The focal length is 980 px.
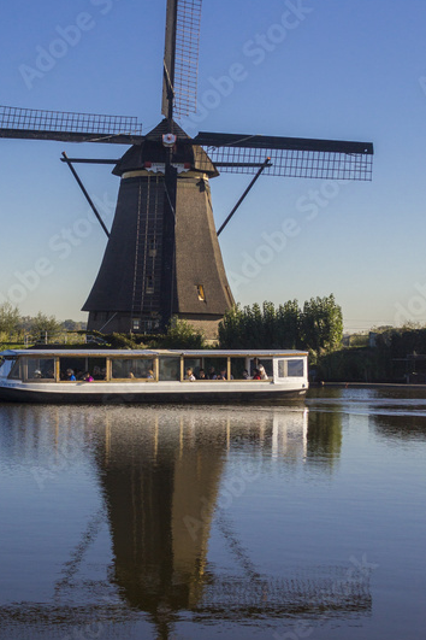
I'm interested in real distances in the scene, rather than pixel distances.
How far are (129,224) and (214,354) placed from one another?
13064mm

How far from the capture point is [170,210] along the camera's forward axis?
51.8m

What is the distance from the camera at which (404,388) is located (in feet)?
183

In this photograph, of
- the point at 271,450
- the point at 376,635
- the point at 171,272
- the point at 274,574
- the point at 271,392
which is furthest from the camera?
the point at 171,272

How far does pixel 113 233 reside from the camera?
177ft

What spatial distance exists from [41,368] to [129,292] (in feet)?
44.0

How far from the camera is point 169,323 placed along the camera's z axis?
52.5 m

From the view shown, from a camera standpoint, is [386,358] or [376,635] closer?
[376,635]

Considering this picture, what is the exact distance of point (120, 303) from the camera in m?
52.9

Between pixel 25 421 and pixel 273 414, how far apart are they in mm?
10386

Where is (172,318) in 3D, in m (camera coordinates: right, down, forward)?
(-2.18, -0.06, 52.64)

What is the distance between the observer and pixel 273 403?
144 ft

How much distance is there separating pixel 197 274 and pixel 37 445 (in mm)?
29916

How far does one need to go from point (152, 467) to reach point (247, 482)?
2.63m

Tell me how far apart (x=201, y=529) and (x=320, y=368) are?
149 feet

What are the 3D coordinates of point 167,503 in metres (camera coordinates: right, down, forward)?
(-0.75, 3.02, 16.36)

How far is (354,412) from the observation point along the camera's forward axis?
38.4 m

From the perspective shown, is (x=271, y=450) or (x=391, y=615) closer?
(x=391, y=615)

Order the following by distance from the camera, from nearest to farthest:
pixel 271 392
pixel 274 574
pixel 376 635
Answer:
1. pixel 376 635
2. pixel 274 574
3. pixel 271 392

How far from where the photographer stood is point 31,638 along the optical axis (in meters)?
8.98

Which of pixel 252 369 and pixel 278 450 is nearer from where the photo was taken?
pixel 278 450

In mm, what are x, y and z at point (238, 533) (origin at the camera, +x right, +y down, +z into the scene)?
(353, 2987, 14006)

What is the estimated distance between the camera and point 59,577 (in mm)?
11159
